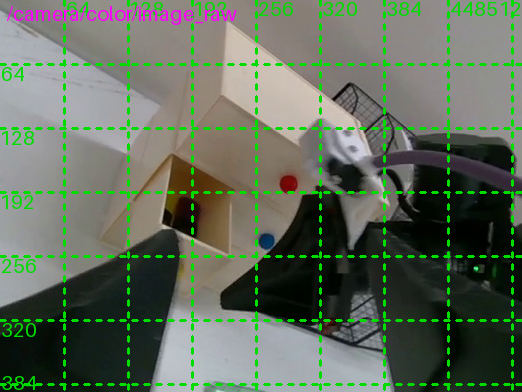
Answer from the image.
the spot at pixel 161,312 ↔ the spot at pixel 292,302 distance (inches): 8.8
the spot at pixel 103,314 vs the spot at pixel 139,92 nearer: spot at pixel 103,314
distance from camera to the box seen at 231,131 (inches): 15.7
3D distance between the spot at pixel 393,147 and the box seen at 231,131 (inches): 14.4
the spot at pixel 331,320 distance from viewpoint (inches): 13.0
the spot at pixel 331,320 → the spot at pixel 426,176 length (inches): 5.2
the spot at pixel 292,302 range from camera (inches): 13.6
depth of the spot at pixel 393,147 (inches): 26.6
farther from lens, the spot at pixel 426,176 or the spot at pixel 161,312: spot at pixel 426,176
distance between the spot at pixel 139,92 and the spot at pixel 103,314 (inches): 27.1
